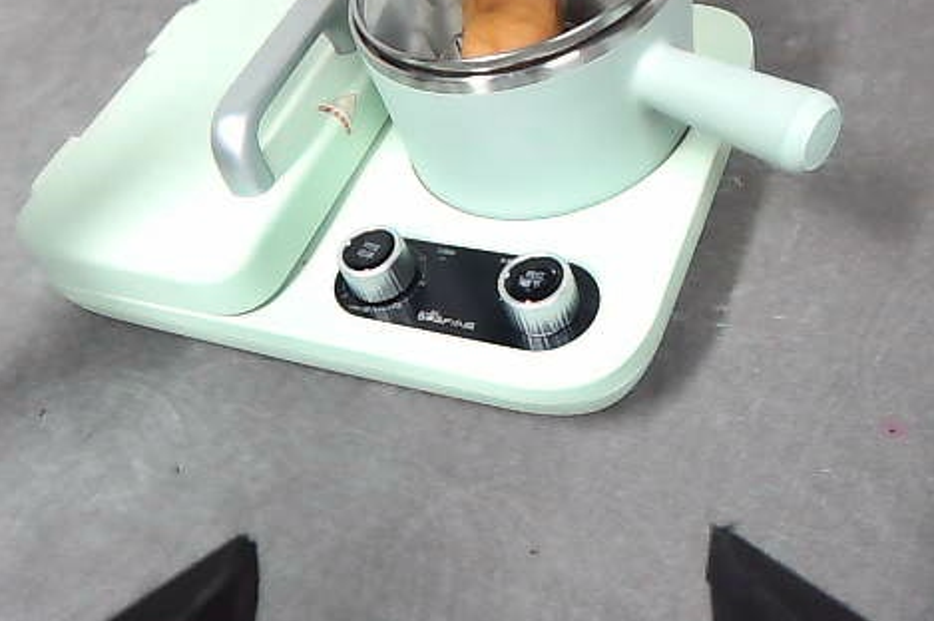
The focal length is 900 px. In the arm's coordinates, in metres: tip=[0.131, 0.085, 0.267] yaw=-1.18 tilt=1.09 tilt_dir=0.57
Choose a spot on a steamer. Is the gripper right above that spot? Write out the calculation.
Steamer: pixel (552, 112)
Spot straight below the gripper: below the image
Gap right in the image ≈ -0.008 m
Gap up in the image ≈ 0.265 m
Image right, in the arm's axes = (cos(yaw), sin(yaw)) = (cos(-1.18), sin(-1.18)) = (0.381, -0.925)
Image up, in the arm's axes = (-sin(yaw), cos(yaw)) = (0.925, 0.381)
Move = gap right · image right + gap up · image up = -0.008 · (0.381, -0.925) + 0.265 · (0.925, 0.381) = (0.242, 0.108) m
Goal = tip + move = (0.131, 0.085) + (0.242, 0.108) = (0.373, 0.193) m
Distance to move = √(0.242² + 0.108²) = 0.265 m
Lined up (within 0.02 m)? 0.265 ≥ 0.02, so no
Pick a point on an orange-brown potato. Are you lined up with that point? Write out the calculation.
Orange-brown potato: pixel (510, 2)
Spot straight below the gripper: below the image
Gap right in the image ≈ -0.019 m
Gap up in the image ≈ 0.318 m
Image right, in the arm's axes = (cos(yaw), sin(yaw)) = (cos(-1.18), sin(-1.18)) = (0.381, -0.925)
Image up, in the arm's axes = (-sin(yaw), cos(yaw)) = (0.925, 0.381)
Move = gap right · image right + gap up · image up = -0.019 · (0.381, -0.925) + 0.318 · (0.925, 0.381) = (0.287, 0.139) m
Goal = tip + move = (0.131, 0.085) + (0.287, 0.139) = (0.418, 0.224) m
Distance to move = √(0.287² + 0.139²) = 0.319 m
Lined up (within 0.02 m)? 0.319 ≥ 0.02, so no
